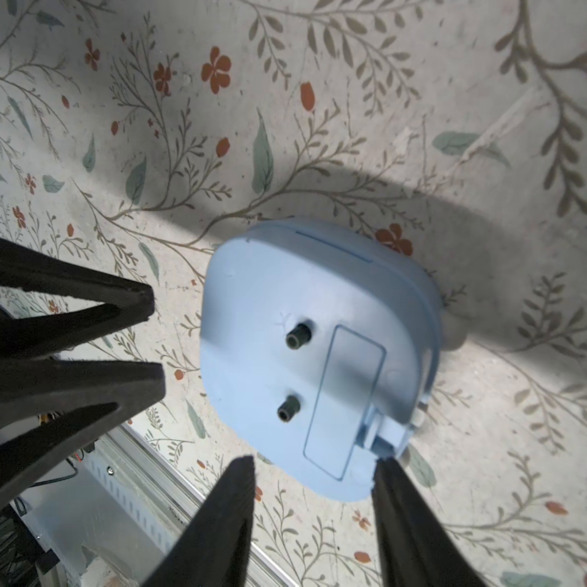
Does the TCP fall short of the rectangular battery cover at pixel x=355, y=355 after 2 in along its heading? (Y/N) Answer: N
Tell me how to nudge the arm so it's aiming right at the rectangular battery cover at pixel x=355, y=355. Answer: 0.4 in right / 1.0 in up
